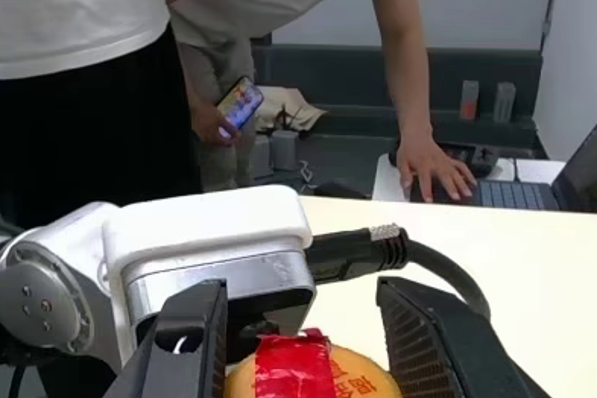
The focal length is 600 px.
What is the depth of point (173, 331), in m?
0.080
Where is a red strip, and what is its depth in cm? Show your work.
Pixel: (295, 375)
Opposite edges: (255, 385), (333, 385)
Size in the image = 333 − 255 = 78 px
True size ≈ 1.2 cm
Depth = focal length × true size / size in the image = 600 × 1.2 / 78 = 9.2 cm
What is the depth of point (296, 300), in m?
0.131
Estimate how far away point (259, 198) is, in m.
0.139
